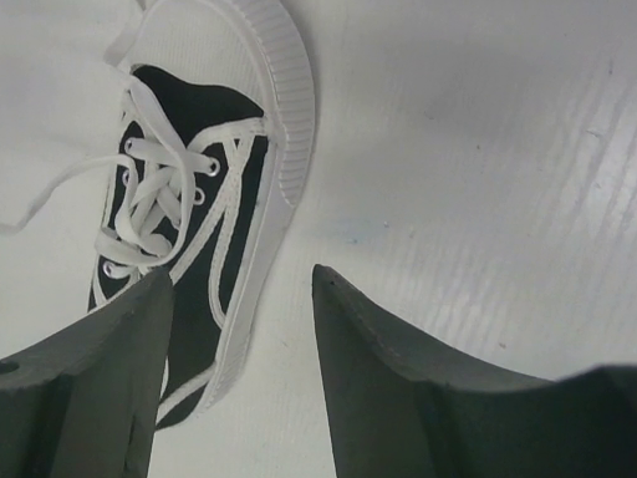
1. Need the left-right offset of the black tongue at (193, 108) wrt the fingertips. Give it in centimetres. Count right as positive.
-2
2. The sneaker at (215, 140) on the left side of the tool?
Yes.
